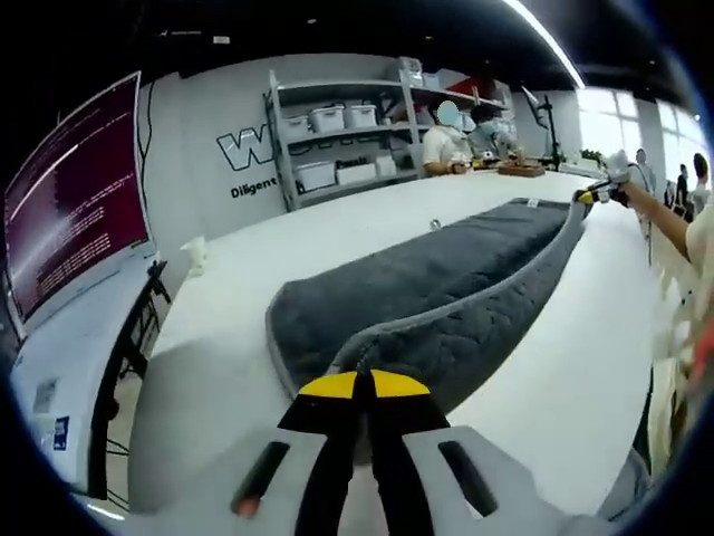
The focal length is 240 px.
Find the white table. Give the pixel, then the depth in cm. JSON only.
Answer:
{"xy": [257, 262], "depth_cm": 49.3}

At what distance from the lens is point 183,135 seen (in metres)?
1.683

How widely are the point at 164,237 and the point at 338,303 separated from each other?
8.636ft

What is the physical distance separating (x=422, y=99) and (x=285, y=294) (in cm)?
362.3

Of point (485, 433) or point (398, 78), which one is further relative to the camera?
point (398, 78)

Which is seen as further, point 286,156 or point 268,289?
point 286,156

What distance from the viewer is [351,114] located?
2027 millimetres

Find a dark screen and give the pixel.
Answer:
(73, 201)

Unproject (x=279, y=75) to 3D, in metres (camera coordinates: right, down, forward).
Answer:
(-0.996, -2.315, 2.012)

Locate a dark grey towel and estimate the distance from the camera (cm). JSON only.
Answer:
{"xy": [441, 279], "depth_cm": 27.3}

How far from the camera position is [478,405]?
0.441ft

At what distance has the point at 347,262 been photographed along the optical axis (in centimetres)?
39.0

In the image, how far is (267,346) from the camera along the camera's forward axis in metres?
0.237

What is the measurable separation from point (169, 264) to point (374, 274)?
266.5 centimetres

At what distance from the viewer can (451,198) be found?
0.746 m

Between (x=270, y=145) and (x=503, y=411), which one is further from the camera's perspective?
(x=270, y=145)

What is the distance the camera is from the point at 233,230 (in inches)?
92.31

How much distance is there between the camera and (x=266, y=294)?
352 mm

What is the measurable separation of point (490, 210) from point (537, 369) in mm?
491

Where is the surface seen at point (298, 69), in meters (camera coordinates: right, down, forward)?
(-0.791, -2.453, 2.085)
